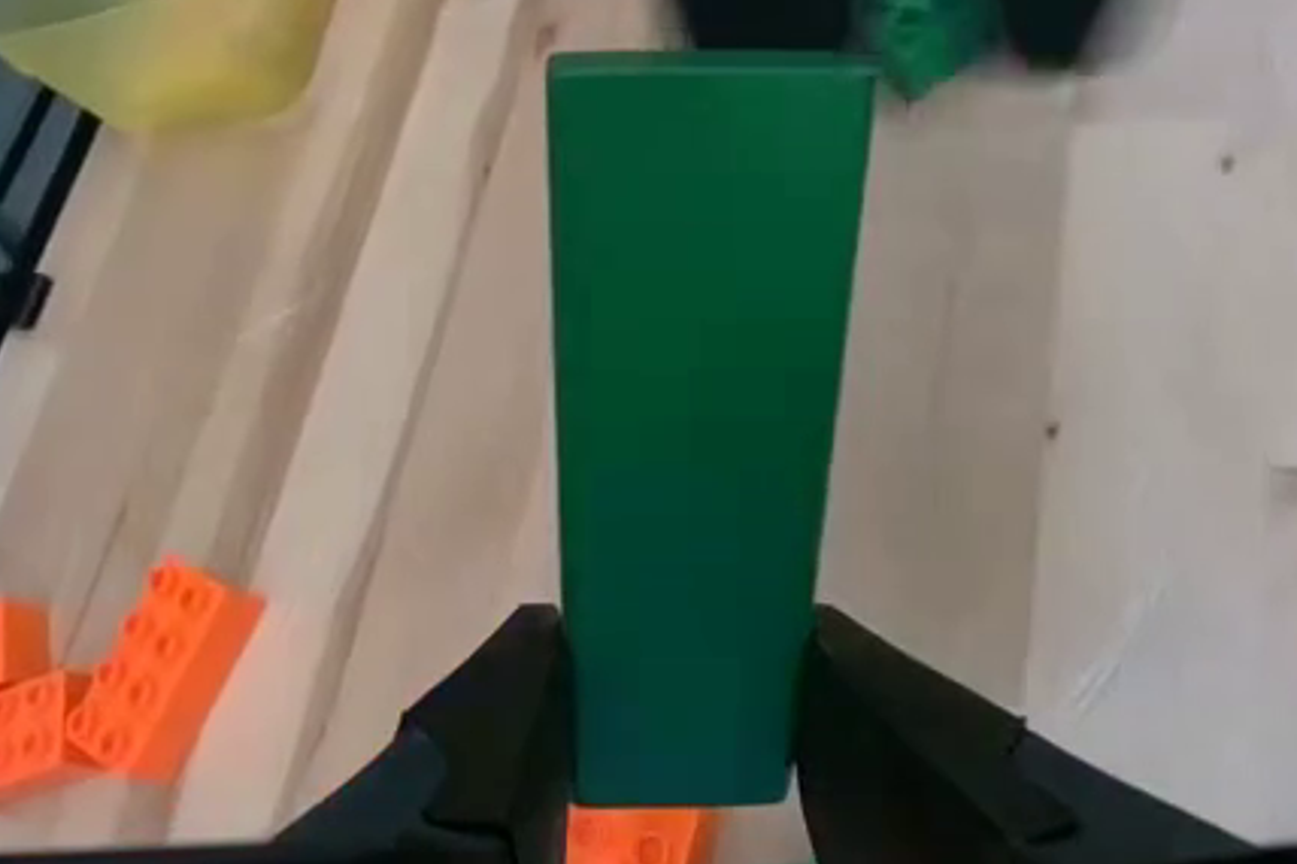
How wide is the orange block seen at x=137, y=720, for grasping purposes, in centimetres?

3.5 cm

How much distance lies between the green block seen at x=707, y=144 and the orange block seen at x=137, y=720, point to point, in centimetres?

28.3 cm

More than 1 cm wide: is that true of the green block seen at x=707, y=144? True or false?

True

